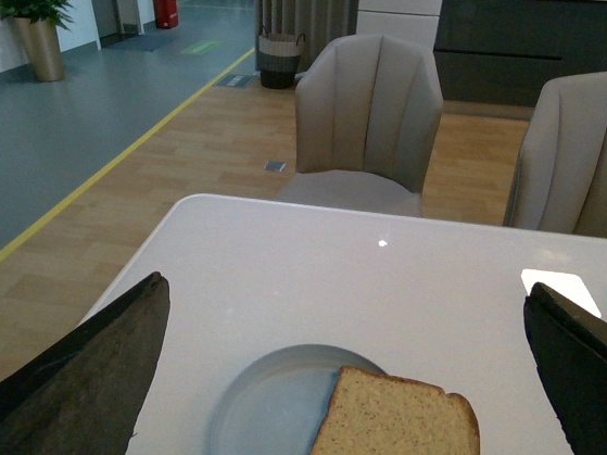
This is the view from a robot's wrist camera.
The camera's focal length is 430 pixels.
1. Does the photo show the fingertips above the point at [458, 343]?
Yes.
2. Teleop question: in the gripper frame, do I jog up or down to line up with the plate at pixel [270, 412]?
Down.
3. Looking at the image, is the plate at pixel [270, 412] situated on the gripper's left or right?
Left.
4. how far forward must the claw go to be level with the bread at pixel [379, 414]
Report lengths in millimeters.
174 millimeters.
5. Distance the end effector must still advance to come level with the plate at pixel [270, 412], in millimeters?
196 millimeters.
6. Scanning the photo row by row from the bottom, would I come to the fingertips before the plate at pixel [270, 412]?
No.
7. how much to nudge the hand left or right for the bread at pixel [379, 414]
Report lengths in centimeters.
Right: 6.1 centimeters.
